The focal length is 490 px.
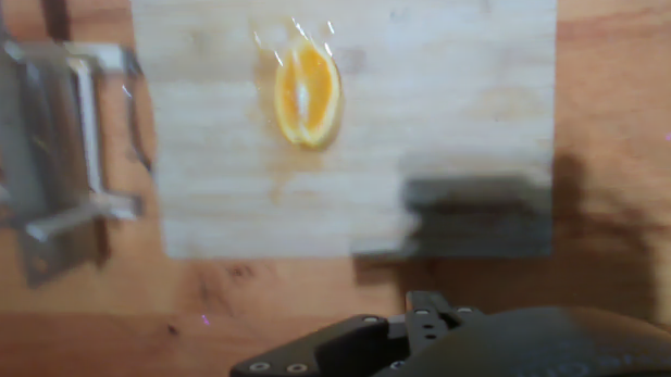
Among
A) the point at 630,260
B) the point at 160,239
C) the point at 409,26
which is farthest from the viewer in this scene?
the point at 160,239

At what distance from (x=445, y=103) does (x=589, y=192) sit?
0.141 m

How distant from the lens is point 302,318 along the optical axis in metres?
0.456

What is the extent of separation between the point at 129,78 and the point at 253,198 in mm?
151

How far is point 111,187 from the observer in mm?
455

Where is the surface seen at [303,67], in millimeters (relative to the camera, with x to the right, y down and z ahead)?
(-24, -90, 369)

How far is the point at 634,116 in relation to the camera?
386 mm

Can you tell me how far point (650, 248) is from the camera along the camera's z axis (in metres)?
0.404

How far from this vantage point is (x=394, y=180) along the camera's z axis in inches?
16.09

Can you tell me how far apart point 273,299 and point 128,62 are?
0.804ft

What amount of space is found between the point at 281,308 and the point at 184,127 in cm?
18.4

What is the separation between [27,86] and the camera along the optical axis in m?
0.379

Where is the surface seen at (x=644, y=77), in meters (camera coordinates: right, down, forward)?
(0.239, -0.086, 0.379)

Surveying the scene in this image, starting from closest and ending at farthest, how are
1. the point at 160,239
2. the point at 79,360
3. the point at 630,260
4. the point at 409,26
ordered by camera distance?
the point at 409,26
the point at 630,260
the point at 160,239
the point at 79,360

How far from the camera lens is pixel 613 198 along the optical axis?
0.400 m

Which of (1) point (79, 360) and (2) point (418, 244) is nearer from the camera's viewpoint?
(2) point (418, 244)

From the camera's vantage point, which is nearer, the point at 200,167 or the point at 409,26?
the point at 409,26

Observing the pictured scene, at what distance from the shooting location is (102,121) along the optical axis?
445 millimetres

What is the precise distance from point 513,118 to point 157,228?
1.073 ft

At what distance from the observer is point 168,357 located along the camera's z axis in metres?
0.483

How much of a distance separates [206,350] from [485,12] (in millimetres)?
389

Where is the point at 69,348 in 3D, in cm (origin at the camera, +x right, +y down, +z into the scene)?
(-26.6, 15.9, 49.6)

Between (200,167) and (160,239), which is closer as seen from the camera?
(200,167)
